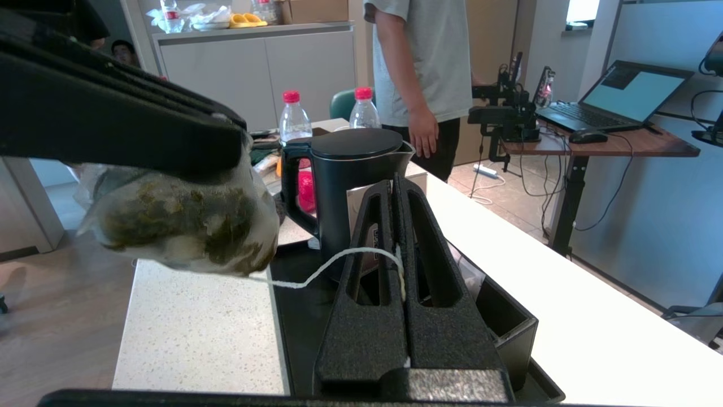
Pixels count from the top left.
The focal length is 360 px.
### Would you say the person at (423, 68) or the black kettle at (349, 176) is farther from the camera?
the person

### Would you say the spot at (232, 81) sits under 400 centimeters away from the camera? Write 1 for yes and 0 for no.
1

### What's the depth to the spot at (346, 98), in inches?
69.3 inches

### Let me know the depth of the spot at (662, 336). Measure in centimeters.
39.6 centimeters

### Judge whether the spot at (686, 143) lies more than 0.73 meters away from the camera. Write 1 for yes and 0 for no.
1

